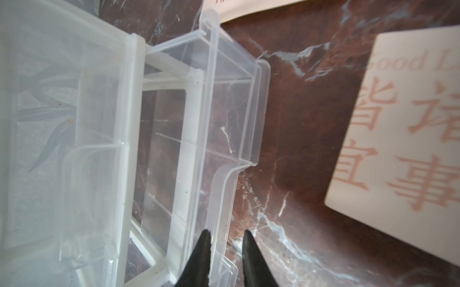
shift to point the fingers at the card at (398,136)	right by 9.0 cm, up by 5.4 cm
approach-axis distance from the gripper tips to the card at (398,136)	1.5 cm
